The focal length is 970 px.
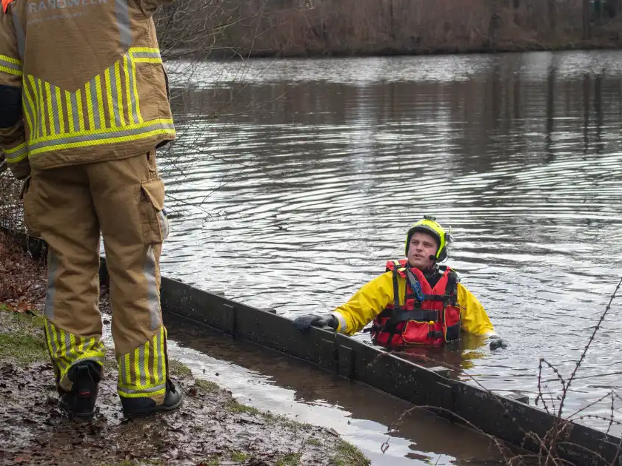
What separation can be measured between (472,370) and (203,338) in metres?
2.21

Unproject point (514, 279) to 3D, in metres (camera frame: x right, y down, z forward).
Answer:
(1.98, 0.46, 9.45)

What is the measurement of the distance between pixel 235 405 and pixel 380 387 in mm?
1193

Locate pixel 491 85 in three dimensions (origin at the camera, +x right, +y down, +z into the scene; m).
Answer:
(6.10, -5.00, 32.85)

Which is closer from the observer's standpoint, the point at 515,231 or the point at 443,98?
the point at 515,231

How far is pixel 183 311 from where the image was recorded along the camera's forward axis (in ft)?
27.6

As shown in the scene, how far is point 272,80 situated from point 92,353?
3192cm

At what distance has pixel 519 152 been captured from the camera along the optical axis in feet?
58.6

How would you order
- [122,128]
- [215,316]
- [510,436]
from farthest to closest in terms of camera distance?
[215,316] → [510,436] → [122,128]

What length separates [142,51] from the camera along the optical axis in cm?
472

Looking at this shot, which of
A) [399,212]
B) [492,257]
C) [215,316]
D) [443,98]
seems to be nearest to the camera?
[215,316]

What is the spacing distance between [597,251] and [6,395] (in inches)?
275

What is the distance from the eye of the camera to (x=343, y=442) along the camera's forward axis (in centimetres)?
527

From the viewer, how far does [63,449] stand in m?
4.60

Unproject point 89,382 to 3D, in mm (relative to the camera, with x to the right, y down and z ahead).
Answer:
(-1116, 753, 4898)

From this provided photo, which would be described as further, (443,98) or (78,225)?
(443,98)

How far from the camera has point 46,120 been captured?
184 inches

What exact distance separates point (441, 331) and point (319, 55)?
44.6 metres

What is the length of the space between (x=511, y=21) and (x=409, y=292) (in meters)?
50.6

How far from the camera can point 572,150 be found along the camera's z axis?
1782 centimetres

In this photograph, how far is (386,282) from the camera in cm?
721

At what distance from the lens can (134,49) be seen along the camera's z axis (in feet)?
15.4

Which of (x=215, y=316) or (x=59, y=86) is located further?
(x=215, y=316)
